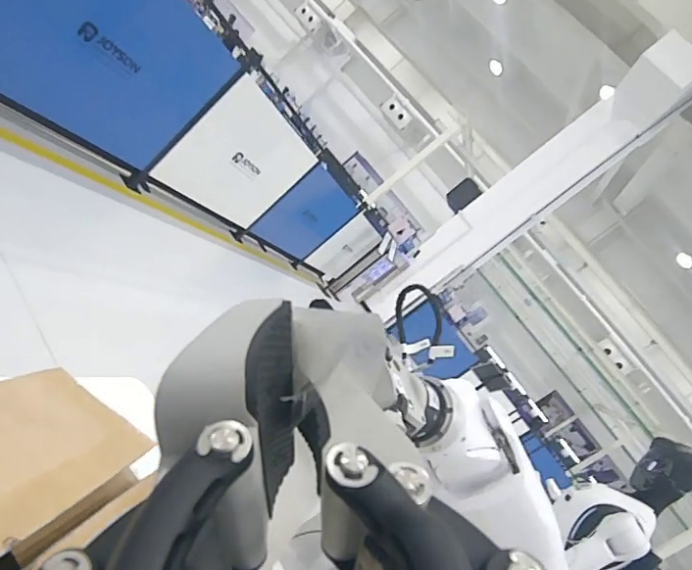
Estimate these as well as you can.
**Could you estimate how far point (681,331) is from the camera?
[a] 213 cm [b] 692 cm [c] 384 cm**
[b] 692 cm

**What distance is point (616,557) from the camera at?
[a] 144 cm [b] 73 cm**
[a] 144 cm

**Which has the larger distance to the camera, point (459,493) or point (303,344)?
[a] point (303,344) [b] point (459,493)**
[b] point (459,493)

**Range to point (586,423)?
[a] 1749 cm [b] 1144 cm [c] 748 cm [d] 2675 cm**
[c] 748 cm

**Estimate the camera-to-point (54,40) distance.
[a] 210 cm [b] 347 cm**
[a] 210 cm

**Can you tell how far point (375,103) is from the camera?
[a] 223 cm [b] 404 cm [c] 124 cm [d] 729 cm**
[d] 729 cm

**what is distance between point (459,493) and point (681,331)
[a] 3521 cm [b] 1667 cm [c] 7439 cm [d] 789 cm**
[d] 789 cm

